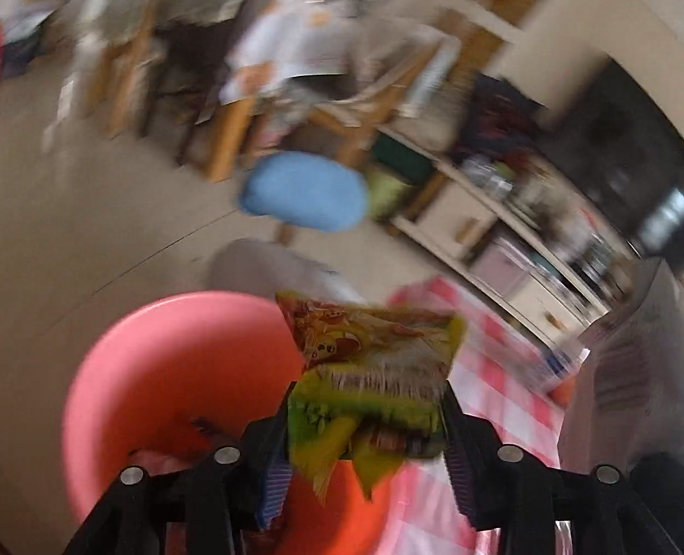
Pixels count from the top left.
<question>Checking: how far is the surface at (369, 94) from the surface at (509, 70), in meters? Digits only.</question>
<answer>0.782</answer>
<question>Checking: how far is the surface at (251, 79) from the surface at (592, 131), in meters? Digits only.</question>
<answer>1.496</answer>
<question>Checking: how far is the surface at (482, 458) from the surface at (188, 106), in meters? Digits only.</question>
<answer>1.498</answer>
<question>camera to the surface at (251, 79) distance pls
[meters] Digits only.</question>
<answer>0.967</answer>
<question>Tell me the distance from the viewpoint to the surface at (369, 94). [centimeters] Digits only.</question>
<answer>110.3</answer>
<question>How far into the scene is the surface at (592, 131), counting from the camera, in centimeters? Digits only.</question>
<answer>116.5</answer>
